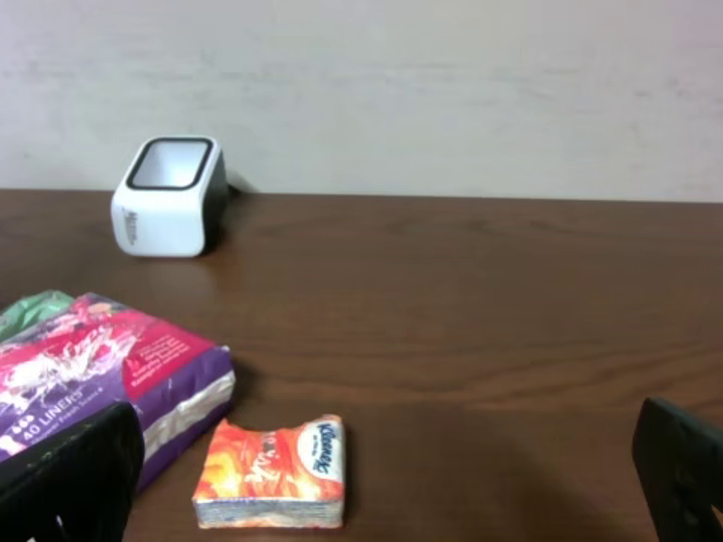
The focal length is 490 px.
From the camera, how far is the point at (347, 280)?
Roughly 43.9 cm.
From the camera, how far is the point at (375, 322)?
Roughly 38.7 cm.
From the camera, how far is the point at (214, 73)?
Roughly 54.3 cm.
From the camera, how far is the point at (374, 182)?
Roughly 59.6 cm.
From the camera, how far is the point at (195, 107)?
Roughly 56.5 cm.
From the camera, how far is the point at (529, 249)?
Roughly 48.3 cm.
